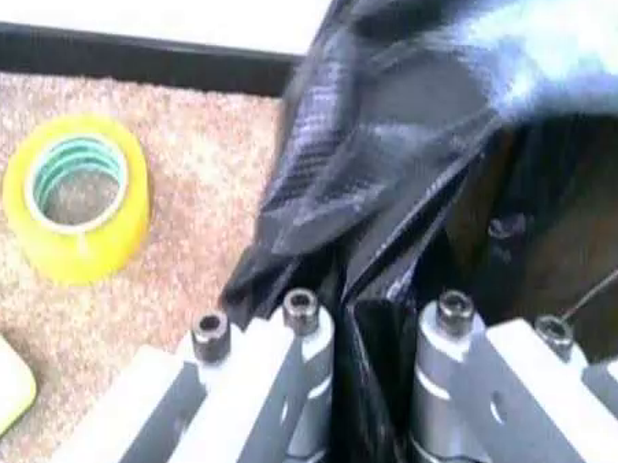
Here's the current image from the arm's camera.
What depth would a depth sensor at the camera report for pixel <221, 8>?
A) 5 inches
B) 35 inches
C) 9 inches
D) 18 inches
D)
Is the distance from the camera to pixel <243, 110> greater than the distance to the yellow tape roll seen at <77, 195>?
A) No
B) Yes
B)
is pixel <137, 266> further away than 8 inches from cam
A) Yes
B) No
A)
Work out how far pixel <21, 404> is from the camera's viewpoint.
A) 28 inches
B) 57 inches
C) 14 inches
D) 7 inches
C)
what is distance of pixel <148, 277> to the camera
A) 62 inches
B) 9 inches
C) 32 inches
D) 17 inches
D)
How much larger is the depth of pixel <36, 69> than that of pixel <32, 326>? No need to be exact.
4 inches
